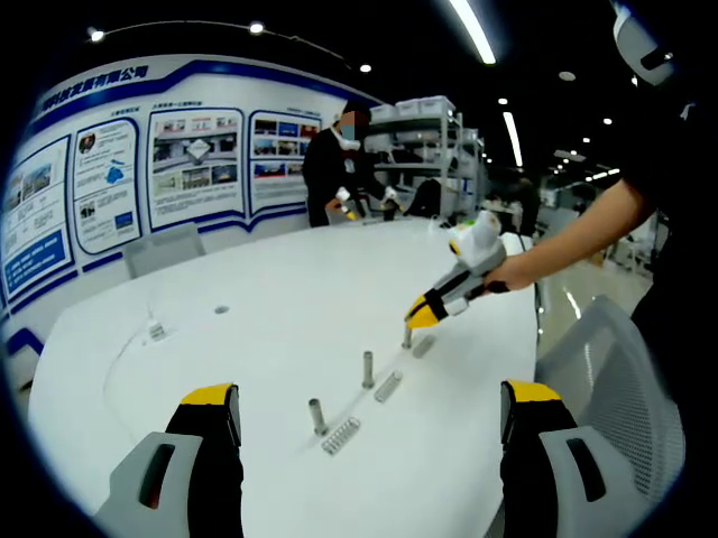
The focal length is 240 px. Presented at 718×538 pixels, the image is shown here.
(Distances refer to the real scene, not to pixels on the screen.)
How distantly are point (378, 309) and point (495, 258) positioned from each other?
27.5 centimetres

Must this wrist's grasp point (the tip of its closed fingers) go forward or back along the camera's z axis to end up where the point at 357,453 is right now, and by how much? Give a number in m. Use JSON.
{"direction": "forward", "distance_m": 0.089}

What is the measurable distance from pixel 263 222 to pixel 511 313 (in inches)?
94.69

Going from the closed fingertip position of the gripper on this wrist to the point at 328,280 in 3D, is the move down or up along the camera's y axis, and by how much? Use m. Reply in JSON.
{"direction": "up", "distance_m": 0.043}

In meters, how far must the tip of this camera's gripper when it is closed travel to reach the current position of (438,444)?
0.181

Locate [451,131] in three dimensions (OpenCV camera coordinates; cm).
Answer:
(106.4, -178.9, 243.7)

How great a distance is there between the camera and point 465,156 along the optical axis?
9.567ft

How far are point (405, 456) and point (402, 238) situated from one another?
103.4 cm

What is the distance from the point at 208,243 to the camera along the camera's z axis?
186.3 cm

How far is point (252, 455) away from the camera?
0.184 meters

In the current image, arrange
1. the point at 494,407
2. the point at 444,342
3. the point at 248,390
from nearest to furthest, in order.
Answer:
1. the point at 494,407
2. the point at 248,390
3. the point at 444,342

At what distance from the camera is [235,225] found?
205.5 centimetres

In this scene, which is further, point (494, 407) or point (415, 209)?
point (415, 209)

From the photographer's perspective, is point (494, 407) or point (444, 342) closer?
point (494, 407)

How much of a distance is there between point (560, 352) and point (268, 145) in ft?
8.769

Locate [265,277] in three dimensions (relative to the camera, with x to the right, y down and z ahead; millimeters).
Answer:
(-301, 7, 664)

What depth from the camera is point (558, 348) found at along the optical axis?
0.918 ft

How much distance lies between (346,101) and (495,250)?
3353 millimetres

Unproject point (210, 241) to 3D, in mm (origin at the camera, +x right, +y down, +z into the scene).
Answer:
(-1471, -316, 1881)

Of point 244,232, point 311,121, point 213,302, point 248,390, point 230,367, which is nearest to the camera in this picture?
point 248,390

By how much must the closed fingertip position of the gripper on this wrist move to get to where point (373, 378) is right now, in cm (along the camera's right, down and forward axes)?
(0.6, 8.9, 20.2)

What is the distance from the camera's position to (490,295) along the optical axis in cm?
55.6

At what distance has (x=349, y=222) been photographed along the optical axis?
156.1 centimetres

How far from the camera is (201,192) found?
1666mm

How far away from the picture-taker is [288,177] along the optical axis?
7.825ft

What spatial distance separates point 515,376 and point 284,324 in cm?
42.5
